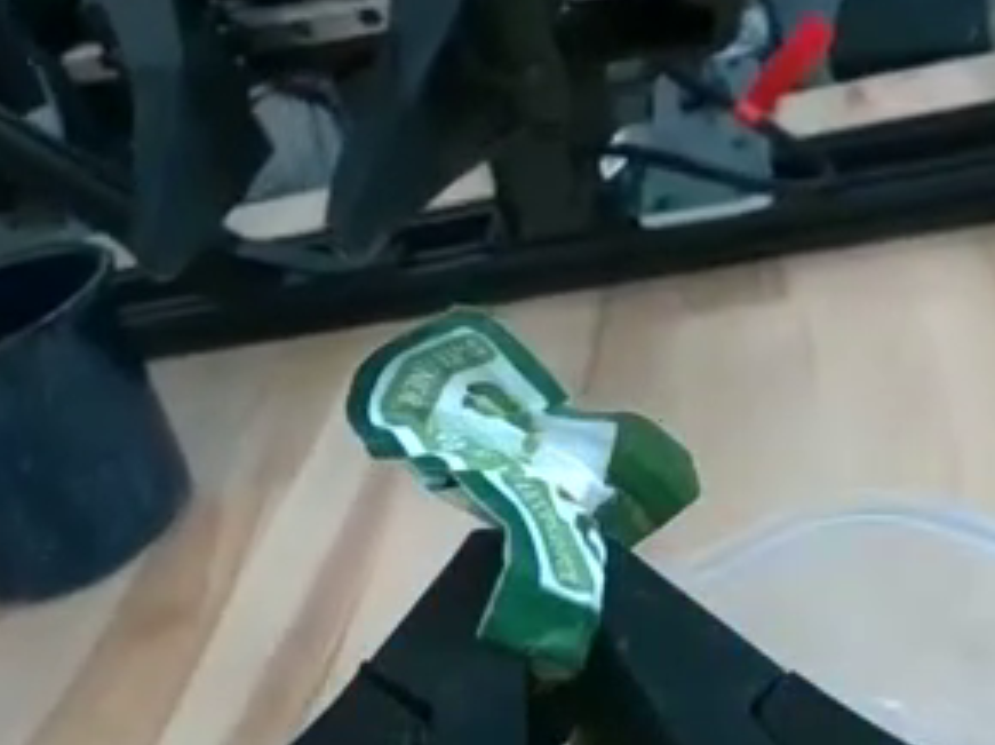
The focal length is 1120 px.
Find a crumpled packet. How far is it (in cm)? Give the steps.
Position in the image: (519, 478)
Edge pixels: (353, 386), (606, 556)
Size in pixels = √((606 − 353)² + (556 − 386)²) = 305 px
Actual size ≈ 2.7 cm
Depth = focal length × actual size ÷ size in pixels = 1120 × 2.7 ÷ 305 = 9.9 cm
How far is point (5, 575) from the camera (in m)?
0.362
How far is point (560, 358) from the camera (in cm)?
40.7
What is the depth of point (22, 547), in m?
0.356
